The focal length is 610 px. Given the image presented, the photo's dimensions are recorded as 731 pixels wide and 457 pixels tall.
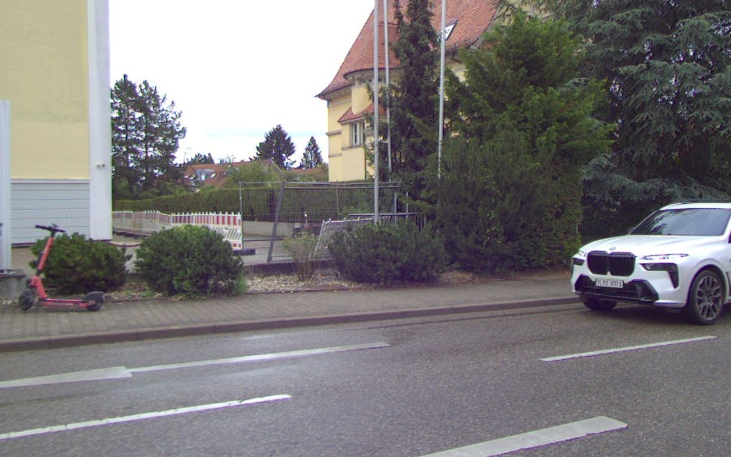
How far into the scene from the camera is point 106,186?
20930mm

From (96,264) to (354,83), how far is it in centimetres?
2630

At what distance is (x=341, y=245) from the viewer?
11914 mm

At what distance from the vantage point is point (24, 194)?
19548 millimetres

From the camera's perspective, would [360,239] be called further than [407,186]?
No

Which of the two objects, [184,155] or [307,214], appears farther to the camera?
[184,155]

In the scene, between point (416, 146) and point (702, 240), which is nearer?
point (702, 240)

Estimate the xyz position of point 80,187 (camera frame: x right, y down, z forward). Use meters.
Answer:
(-9.78, -1.33, 20.51)

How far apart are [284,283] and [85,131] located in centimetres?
1278

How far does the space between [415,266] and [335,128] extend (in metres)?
28.7

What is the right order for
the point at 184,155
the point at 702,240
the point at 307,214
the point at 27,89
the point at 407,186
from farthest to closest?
the point at 184,155 > the point at 307,214 > the point at 27,89 > the point at 407,186 > the point at 702,240

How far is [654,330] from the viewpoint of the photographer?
27.6 feet

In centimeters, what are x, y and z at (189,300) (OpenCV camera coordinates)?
(-282, 110, 968)

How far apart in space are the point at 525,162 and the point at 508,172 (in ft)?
2.16

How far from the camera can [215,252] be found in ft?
33.6

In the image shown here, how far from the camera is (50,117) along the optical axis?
19.9 metres

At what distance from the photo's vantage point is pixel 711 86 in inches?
720

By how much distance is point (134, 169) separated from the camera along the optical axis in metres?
56.5

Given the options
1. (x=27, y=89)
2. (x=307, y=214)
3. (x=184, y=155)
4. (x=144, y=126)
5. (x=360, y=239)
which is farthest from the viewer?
(x=184, y=155)

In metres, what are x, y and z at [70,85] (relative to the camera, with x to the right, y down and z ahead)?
(-10.06, -4.69, 20.19)

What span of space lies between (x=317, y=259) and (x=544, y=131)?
220 inches

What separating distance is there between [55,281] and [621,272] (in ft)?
29.0

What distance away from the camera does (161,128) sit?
63.2m
